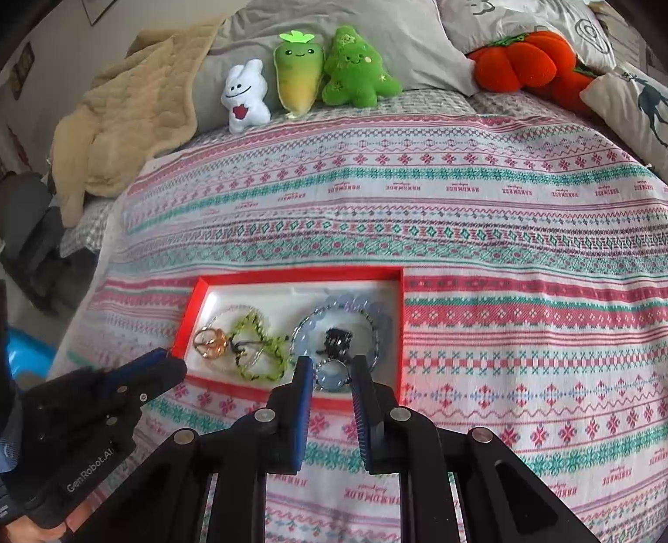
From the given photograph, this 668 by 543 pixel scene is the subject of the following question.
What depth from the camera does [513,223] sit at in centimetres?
24.3

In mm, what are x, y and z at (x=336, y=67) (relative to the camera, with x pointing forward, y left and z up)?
(440, -5, 425)

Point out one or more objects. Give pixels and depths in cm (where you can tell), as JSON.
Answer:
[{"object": "black clip", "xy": [337, 340], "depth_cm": 16.7}, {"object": "beige blanket", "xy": [127, 129]}, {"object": "silver ring", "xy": [332, 375]}]

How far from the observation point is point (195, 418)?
0.198m

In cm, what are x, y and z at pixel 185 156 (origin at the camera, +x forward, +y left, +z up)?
(46.0, 30.5, 24.6)

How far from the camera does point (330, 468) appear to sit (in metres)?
0.154

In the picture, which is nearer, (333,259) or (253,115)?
(333,259)

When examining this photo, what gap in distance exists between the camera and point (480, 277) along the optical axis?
207 mm

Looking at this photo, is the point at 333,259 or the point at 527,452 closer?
the point at 527,452

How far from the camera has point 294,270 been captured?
0.662 feet

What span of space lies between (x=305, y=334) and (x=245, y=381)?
0.055 metres

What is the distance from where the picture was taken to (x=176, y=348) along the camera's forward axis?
188 millimetres

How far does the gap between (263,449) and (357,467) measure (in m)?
0.128

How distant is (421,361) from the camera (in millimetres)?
189

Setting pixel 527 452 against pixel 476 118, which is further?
pixel 476 118

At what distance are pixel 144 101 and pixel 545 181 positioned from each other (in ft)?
3.389

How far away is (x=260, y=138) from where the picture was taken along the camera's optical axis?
41.1 centimetres

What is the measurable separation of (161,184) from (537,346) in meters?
0.655
